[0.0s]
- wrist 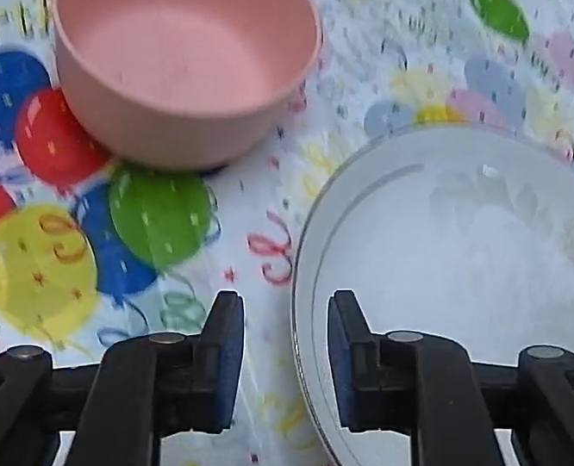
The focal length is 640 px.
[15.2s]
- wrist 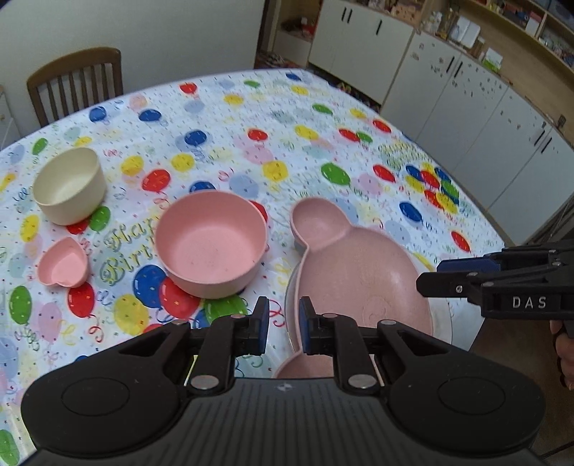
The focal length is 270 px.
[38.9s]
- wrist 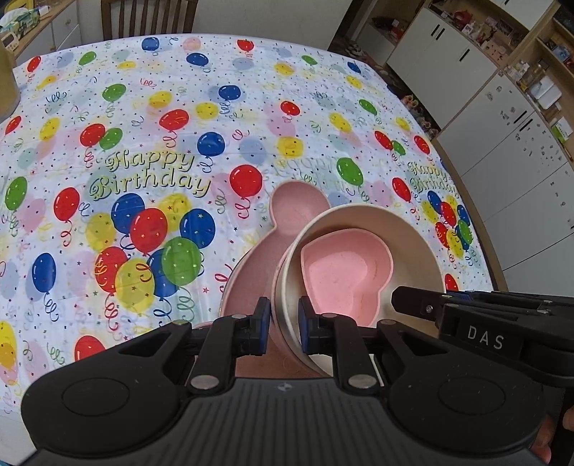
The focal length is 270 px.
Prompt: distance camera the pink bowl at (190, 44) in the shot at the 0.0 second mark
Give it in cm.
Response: Approximately 30.9 centimeters.

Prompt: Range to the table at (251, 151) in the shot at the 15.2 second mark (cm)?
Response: Roughly 42.3 centimeters.

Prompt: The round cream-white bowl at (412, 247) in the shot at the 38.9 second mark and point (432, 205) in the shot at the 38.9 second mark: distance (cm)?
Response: 34.0 centimeters

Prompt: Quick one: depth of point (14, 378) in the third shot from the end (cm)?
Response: About 8.8 centimeters.

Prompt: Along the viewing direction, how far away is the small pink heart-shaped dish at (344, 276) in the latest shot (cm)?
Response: The small pink heart-shaped dish at (344, 276) in the latest shot sits about 18.6 centimeters away.

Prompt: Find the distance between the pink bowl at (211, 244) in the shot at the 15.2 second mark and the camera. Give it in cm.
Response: About 30.8 centimeters from the camera.

